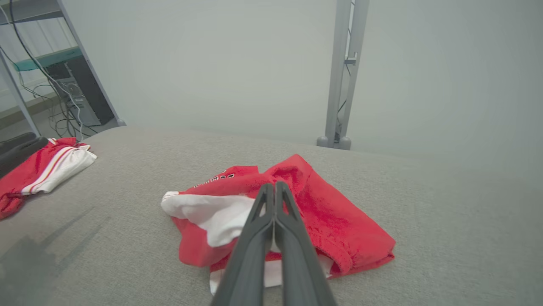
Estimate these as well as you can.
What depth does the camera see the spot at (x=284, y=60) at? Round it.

25 in

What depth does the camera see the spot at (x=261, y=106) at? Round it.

29 in

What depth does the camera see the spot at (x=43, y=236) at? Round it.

12 in

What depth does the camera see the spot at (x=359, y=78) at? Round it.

24 in

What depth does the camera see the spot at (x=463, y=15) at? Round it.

17 in

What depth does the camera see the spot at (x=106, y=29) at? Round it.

29 in

